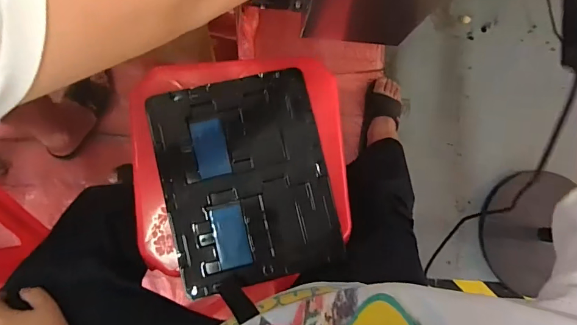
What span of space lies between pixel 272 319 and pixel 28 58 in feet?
1.011

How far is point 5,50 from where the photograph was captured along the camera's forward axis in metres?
0.165

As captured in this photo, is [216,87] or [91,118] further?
[91,118]

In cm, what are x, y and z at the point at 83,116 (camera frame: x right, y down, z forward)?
(-49.7, -11.0, 98.7)

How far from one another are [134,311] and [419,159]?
33.91 inches

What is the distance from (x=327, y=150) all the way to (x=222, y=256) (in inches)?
8.13

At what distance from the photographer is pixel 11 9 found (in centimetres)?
15.9

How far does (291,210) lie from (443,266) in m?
0.719

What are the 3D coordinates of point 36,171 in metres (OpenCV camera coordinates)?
(-0.615, 0.022, 0.994)

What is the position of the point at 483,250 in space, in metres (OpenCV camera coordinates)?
(0.521, 0.235, 1.085)

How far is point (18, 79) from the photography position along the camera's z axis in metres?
0.177

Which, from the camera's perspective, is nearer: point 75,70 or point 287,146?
point 75,70

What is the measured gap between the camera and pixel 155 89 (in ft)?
1.909

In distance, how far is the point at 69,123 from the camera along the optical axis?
3.087 feet

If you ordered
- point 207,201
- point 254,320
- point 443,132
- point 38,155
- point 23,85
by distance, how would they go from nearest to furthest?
point 23,85, point 254,320, point 207,201, point 38,155, point 443,132

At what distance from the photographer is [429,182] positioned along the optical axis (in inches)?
44.78

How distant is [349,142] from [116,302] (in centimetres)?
73.2

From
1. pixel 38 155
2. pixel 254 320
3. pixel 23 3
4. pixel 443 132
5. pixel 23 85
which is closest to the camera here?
pixel 23 3

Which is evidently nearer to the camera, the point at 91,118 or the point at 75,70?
the point at 75,70

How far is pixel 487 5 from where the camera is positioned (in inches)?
46.00

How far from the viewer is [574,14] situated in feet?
0.876

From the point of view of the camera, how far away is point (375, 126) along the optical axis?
41.08 inches

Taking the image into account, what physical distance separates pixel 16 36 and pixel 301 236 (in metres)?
0.440
